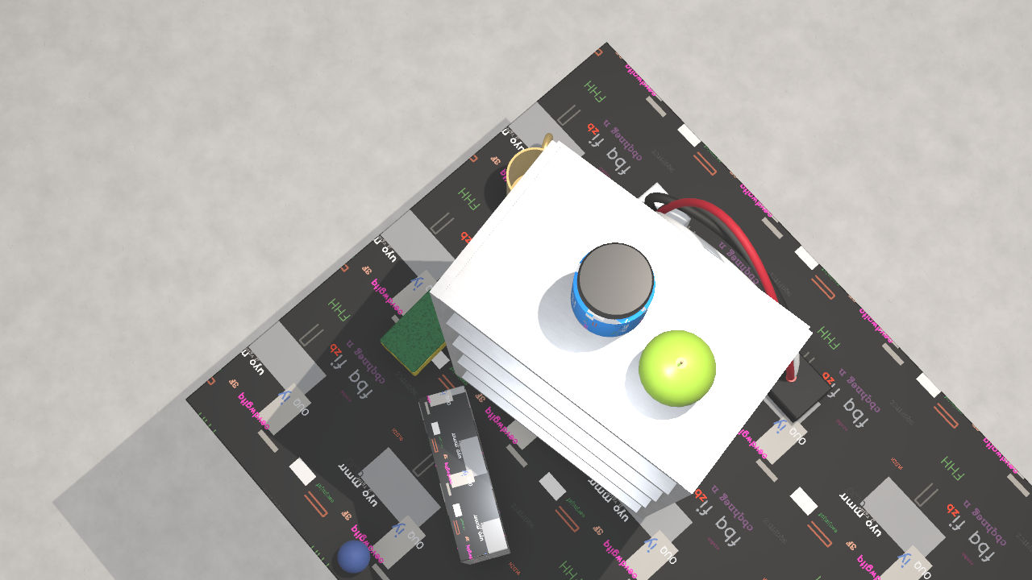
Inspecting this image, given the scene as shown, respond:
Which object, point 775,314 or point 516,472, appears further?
point 516,472

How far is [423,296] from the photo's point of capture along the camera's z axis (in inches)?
74.16

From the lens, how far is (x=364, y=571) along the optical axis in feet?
6.054

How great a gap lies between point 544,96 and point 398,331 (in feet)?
1.312

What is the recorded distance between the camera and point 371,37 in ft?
9.493

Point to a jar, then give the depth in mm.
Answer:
[612, 289], 1258 mm

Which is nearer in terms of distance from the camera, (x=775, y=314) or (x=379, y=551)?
(x=775, y=314)

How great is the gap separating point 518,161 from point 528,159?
0.023 meters

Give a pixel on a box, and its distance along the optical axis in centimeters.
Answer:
(463,475), 157.3 centimeters

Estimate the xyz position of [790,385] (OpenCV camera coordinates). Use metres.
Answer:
(0.366, 0.127, 1.860)

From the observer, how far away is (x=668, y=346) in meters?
1.281

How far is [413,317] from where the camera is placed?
1.877 meters

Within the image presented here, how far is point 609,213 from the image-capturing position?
1.372 meters

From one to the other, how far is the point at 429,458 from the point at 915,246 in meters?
1.341

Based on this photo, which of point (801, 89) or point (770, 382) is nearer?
point (770, 382)

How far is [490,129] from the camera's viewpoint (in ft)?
9.358

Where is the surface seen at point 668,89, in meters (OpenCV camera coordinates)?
(0.314, -0.414, 2.868)

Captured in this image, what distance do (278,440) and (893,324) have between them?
1396 millimetres

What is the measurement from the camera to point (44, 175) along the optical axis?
283.6 cm
